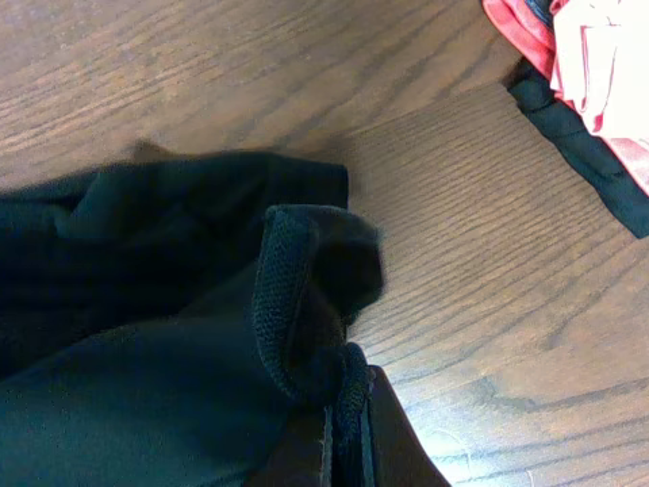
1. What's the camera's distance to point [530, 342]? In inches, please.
11 inches or so.
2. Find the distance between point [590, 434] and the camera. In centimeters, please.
Its depth is about 28 centimeters.
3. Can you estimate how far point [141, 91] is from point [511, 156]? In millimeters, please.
roughly 251 millimeters
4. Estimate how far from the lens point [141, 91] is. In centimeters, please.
Point [141, 91] sits about 30 centimeters away.
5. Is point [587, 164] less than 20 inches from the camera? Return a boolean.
True
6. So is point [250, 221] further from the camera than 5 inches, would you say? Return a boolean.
True
